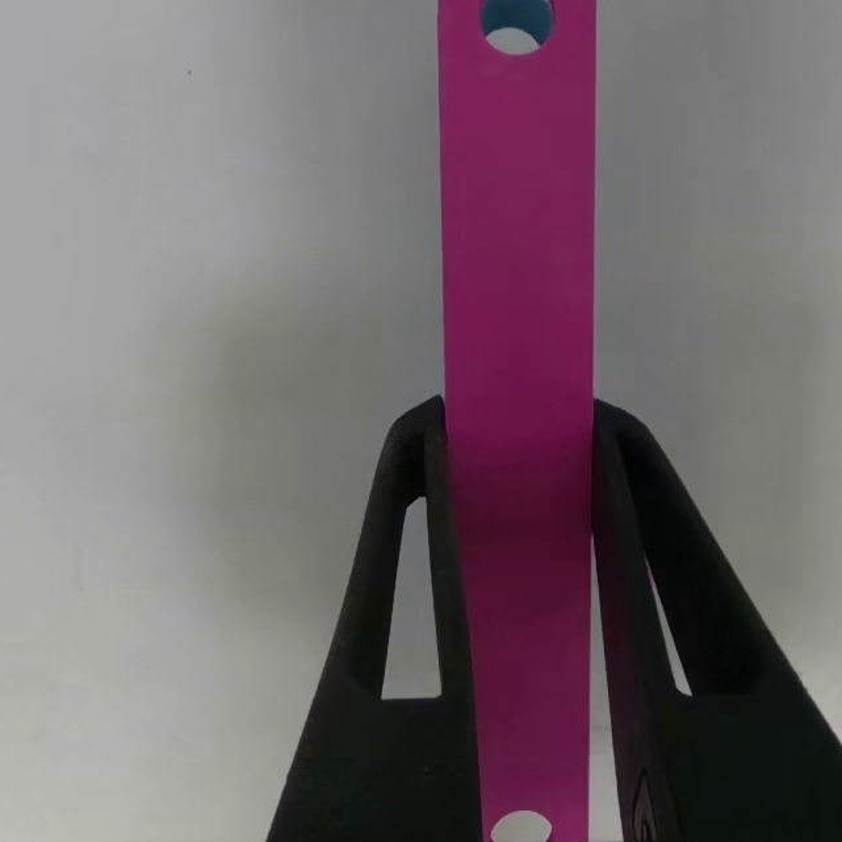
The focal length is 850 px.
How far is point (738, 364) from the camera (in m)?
0.143
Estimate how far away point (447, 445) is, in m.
0.116
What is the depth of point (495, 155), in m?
0.106
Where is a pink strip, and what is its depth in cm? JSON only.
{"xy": [515, 99], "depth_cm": 10.4}
